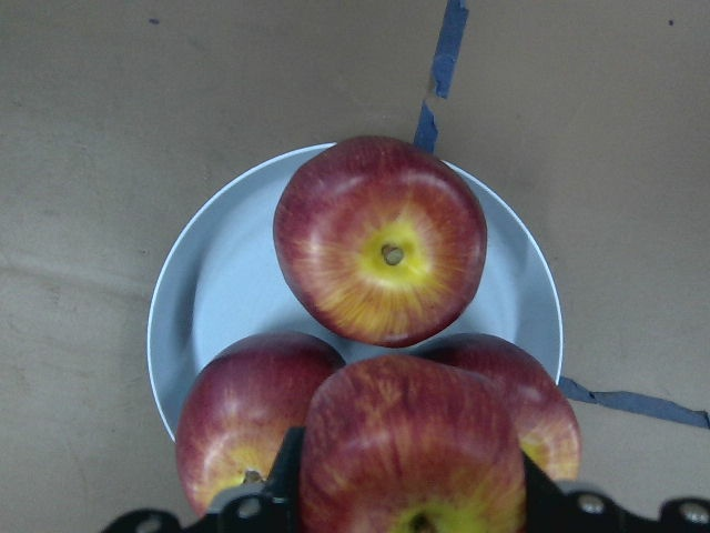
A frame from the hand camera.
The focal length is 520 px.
the plate at <220, 293> from gripper fingertips = 0.115 m.
TCP vertical move in camera frame for the apple at <381, 227> = Up.
the apple at <381, 227> distance along gripper axis = 0.013 m.
sideways move to the apple at <381, 227> = Left 0.004 m.
